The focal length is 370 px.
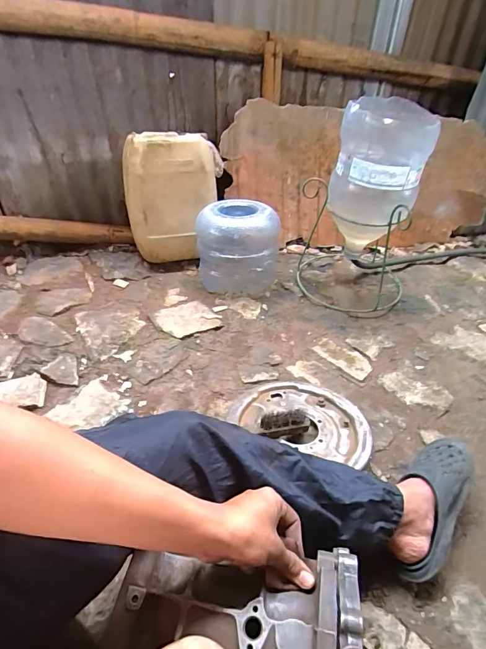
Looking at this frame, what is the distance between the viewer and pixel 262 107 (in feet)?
4.055

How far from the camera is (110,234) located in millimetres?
1376

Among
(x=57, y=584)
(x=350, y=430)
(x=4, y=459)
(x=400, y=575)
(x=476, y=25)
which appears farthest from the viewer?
(x=476, y=25)

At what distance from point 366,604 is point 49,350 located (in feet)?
2.857

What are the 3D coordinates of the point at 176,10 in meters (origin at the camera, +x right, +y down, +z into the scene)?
(-0.201, -0.954, 1.139)

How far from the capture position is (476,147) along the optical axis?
1.430 metres

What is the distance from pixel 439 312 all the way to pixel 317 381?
503mm

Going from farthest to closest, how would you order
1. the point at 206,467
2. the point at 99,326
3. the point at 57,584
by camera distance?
the point at 99,326
the point at 206,467
the point at 57,584

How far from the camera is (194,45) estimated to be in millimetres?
1102

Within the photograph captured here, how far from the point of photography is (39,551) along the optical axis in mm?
362

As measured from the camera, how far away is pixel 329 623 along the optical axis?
1.144 ft

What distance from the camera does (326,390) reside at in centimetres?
90.0

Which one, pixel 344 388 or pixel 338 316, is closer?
pixel 344 388

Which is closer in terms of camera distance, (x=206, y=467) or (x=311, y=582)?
(x=311, y=582)

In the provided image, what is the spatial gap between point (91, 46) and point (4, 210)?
58.7cm

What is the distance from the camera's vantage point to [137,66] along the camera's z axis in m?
1.106

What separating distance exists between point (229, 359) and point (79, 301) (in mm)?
508

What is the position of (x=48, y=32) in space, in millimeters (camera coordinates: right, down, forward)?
(-514, -769, 986)

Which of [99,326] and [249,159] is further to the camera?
[249,159]

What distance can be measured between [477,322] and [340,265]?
0.473 metres

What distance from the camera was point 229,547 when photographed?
1.171 ft

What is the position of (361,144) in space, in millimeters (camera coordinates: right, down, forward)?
(326, -497, 1032)

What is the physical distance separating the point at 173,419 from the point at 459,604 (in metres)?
0.555
